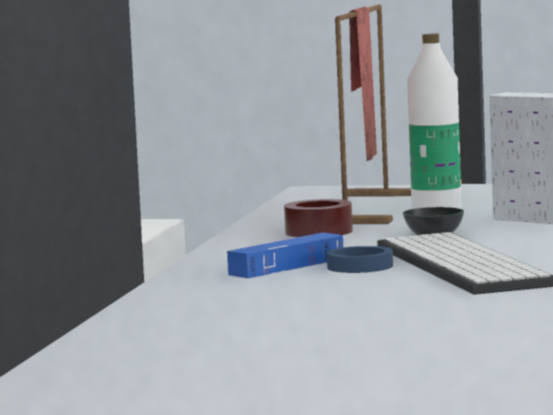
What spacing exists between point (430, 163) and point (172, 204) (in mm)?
3512

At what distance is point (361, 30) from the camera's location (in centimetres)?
369.6

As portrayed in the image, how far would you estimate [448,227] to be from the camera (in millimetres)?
3402

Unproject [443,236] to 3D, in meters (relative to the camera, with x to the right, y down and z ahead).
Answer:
(0.266, 0.046, 3.331)

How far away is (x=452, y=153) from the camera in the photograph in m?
3.67

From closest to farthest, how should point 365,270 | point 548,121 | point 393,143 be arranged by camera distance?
point 365,270
point 548,121
point 393,143

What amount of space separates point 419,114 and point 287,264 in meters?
0.58

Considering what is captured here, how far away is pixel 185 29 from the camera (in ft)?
22.89

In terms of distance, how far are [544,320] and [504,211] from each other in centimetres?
83.1

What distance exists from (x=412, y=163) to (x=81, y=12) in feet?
2.22

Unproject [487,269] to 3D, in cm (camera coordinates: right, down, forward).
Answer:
(30.5, 8.9, 303.2)

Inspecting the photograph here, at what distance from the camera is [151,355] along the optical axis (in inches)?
103.93

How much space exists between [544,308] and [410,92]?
922 millimetres

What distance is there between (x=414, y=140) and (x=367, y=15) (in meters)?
0.25

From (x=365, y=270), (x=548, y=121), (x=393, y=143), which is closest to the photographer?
(x=365, y=270)

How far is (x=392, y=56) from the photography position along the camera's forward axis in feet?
21.29

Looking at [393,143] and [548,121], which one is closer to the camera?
[548,121]

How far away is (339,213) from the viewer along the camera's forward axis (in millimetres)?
3481

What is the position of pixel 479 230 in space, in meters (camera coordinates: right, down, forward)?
(0.337, 0.038, 3.477)

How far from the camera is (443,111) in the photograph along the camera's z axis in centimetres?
365.5

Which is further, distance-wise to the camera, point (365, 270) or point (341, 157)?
point (341, 157)

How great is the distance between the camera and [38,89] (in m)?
3.61
